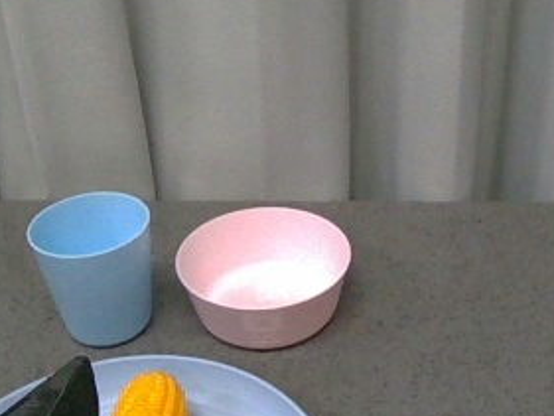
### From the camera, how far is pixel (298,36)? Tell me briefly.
Around 61.1 cm.

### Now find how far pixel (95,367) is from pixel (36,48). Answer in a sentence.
I get 27.2 cm.

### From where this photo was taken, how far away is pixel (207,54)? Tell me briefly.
63.0 cm or so.

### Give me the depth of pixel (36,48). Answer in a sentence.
The depth is 62.1 cm.

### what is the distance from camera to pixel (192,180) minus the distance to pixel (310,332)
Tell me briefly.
17.7 cm more distance.

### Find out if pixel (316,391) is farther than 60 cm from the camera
Nope

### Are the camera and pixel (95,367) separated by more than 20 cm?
Yep

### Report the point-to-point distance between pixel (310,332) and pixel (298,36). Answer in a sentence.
That's roughly 23.2 cm.

